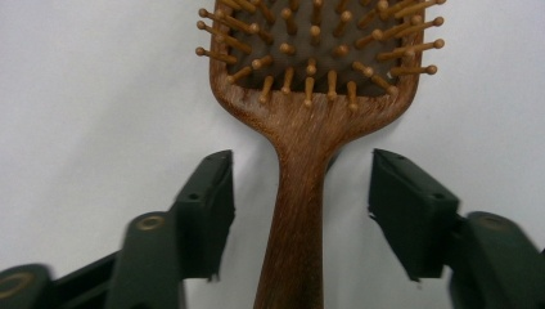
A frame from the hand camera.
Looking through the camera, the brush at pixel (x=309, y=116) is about 4.2 in away.
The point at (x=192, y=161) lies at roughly 5.0 in from the camera.
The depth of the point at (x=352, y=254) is 4.7 in.
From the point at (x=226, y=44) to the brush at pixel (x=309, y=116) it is 1.6 in.
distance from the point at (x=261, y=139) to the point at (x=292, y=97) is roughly 1.0 in
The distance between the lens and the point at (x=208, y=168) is 3.4 in.
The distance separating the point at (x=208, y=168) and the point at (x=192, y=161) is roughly 1.7 in.
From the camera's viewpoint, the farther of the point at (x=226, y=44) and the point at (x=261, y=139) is the point at (x=261, y=139).
